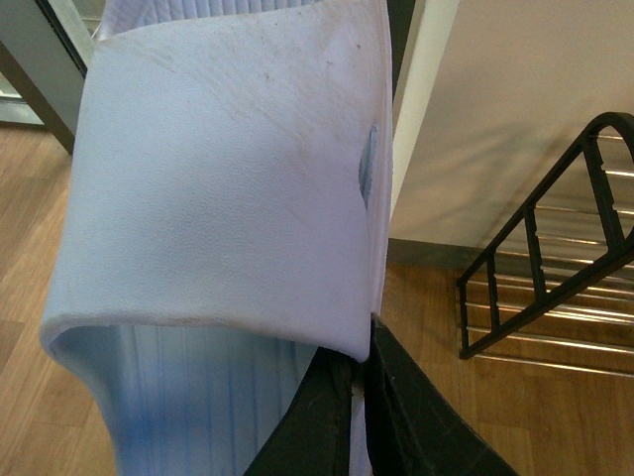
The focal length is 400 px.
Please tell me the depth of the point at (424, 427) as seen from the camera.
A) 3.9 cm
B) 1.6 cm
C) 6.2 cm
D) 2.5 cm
C
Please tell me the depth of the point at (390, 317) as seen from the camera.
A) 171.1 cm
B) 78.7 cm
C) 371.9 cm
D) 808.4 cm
B
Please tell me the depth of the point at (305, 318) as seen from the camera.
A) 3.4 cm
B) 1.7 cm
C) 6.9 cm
C
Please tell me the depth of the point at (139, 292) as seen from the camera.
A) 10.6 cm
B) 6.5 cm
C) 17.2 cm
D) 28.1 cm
B
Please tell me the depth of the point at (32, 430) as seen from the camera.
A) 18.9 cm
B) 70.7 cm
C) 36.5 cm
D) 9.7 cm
B
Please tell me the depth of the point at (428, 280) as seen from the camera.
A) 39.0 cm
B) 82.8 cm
B
